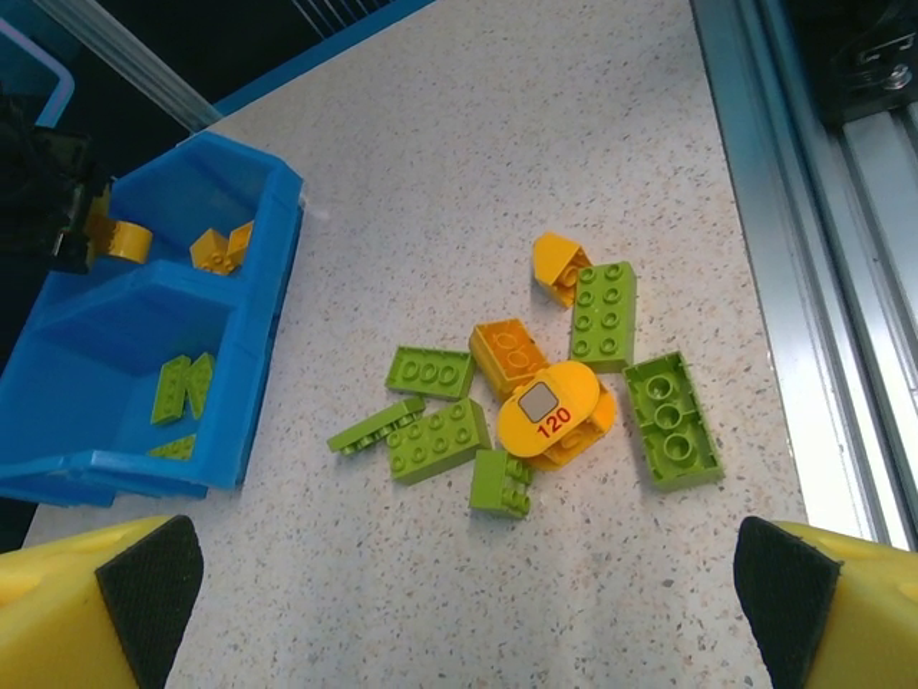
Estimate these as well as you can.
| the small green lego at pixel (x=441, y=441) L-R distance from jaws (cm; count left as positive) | 1.6 |
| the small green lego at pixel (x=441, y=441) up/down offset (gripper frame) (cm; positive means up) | -13.6 |
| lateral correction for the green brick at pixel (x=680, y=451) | right |
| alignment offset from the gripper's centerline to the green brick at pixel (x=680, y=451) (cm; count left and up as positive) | [-10.6, -10.0] |
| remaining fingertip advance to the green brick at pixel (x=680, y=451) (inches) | 6.1 |
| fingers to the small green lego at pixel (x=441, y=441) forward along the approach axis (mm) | 210 |
